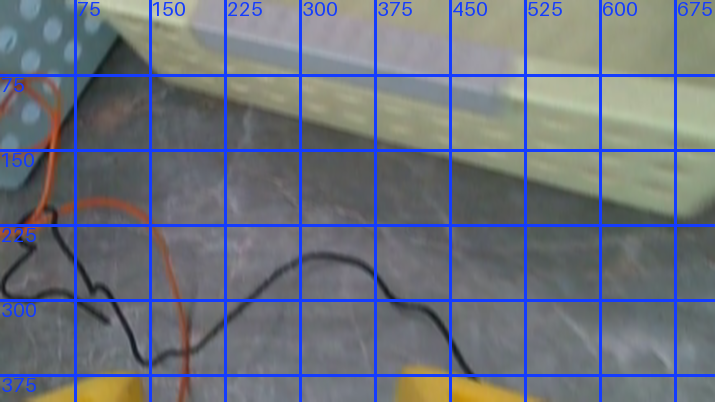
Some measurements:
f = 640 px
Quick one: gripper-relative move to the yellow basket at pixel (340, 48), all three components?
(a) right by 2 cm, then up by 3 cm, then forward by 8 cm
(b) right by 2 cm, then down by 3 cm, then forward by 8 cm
a
